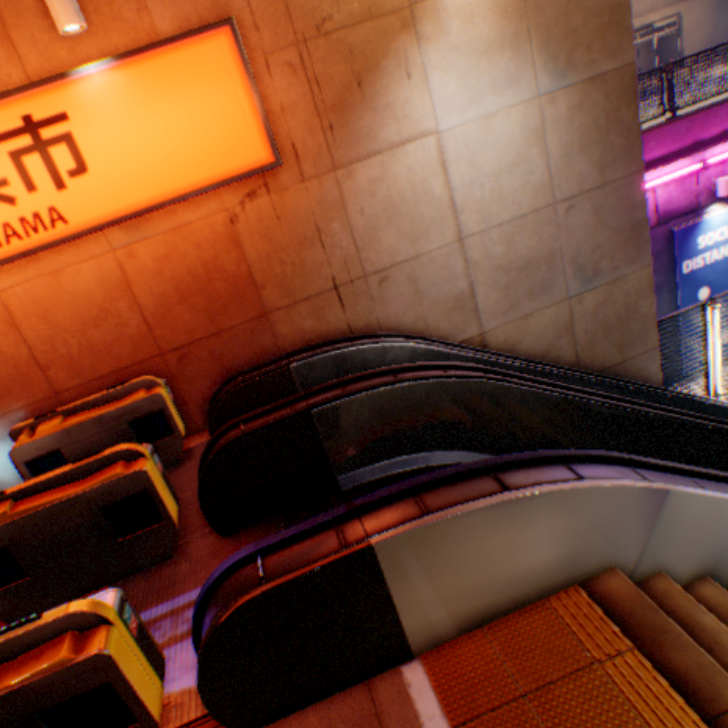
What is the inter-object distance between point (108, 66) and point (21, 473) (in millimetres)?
5094

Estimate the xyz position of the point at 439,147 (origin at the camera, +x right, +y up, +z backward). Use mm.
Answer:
(984, 2928, -6758)

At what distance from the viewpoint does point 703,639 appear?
3.41 m

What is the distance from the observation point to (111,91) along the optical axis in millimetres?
5231

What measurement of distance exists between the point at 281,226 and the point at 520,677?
5355 mm

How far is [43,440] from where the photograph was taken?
19.3 feet

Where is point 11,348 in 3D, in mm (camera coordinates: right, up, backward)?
(-4525, 204, -6003)

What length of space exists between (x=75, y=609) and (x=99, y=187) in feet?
15.2

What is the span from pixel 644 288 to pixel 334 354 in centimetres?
534

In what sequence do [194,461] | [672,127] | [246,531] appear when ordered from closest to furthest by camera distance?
[246,531] < [194,461] < [672,127]

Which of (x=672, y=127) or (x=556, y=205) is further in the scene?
(x=672, y=127)

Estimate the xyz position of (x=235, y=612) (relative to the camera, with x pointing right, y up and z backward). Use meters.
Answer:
(-0.76, -1.45, -2.94)

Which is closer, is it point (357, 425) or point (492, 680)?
point (492, 680)

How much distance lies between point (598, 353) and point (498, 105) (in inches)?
171

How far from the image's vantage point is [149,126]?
5.46 meters

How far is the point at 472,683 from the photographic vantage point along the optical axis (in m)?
3.24

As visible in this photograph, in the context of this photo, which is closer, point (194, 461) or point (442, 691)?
point (442, 691)

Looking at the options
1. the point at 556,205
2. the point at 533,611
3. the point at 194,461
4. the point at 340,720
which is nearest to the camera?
the point at 340,720

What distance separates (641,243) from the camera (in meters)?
8.24

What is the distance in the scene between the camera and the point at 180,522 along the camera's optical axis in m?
5.39

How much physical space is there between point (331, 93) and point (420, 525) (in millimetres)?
5347

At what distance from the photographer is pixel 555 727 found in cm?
294

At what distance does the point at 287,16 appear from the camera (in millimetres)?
5671
